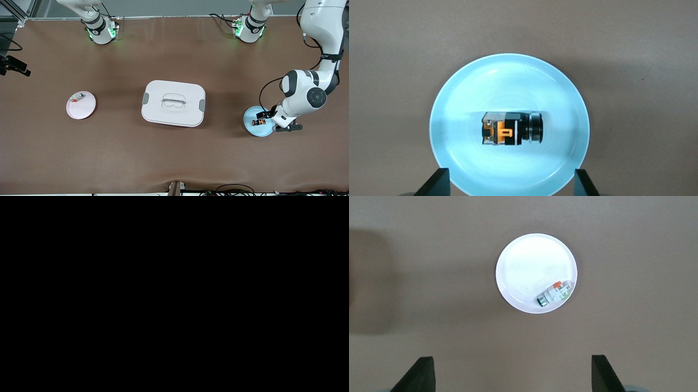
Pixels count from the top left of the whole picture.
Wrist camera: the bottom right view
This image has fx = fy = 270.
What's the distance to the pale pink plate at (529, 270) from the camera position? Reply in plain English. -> The range from the camera to the pale pink plate at (529, 270) is 61.7 centimeters.
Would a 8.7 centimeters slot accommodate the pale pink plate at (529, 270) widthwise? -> no
